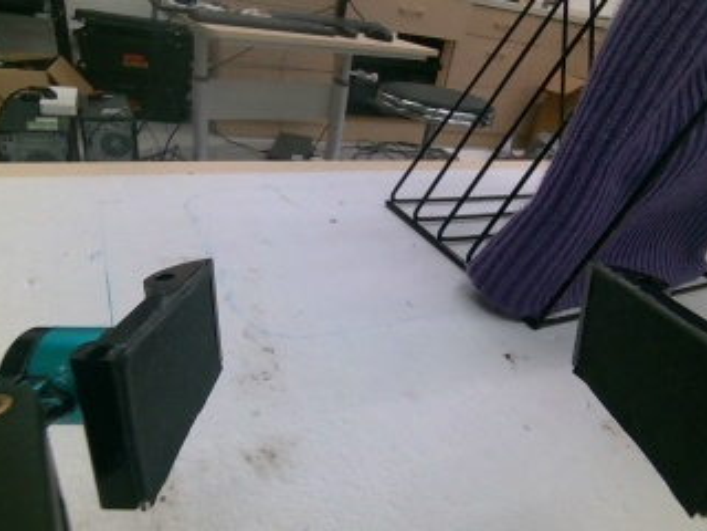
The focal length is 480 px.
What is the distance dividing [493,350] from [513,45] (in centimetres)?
294.0

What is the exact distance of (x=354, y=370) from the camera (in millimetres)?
209

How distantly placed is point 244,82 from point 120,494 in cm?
184.6

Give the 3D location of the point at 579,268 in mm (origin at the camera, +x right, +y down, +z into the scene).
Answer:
(118, 2, 250)

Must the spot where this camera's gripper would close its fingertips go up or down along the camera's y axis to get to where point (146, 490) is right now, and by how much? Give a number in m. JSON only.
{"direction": "down", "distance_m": 0.026}

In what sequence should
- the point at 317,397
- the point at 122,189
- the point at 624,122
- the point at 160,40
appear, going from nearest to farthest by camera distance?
1. the point at 317,397
2. the point at 624,122
3. the point at 122,189
4. the point at 160,40

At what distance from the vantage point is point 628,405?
8.6cm

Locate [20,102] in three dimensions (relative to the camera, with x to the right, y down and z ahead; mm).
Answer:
(-932, -455, 1328)

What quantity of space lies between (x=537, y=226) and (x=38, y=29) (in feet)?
9.71

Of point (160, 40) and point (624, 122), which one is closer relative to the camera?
point (624, 122)

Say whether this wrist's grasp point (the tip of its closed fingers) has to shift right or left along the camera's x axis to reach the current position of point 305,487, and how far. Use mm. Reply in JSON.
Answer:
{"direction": "left", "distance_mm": 25}

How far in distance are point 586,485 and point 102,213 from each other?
0.958 feet

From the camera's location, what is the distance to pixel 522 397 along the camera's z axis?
0.688 ft

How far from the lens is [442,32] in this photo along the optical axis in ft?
8.29

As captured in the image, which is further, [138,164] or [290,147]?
[290,147]

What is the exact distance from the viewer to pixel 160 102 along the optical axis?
2440 mm

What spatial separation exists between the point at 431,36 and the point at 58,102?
6.161 ft

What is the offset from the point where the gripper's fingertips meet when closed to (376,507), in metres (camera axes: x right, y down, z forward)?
(-0.002, 0.071, 0.042)

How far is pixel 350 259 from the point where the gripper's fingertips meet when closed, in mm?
177

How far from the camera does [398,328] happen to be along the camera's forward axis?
239 mm

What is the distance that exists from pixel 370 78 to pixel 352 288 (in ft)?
5.92

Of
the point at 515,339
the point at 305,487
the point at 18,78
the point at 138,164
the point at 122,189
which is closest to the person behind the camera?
the point at 305,487

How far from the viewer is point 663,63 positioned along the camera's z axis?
0.20m

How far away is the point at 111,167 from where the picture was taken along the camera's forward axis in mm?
372

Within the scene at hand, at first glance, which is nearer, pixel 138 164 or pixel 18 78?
pixel 138 164

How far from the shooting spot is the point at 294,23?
4.943 feet

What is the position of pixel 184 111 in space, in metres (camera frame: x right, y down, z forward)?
(-0.876, -0.796, 2.474)
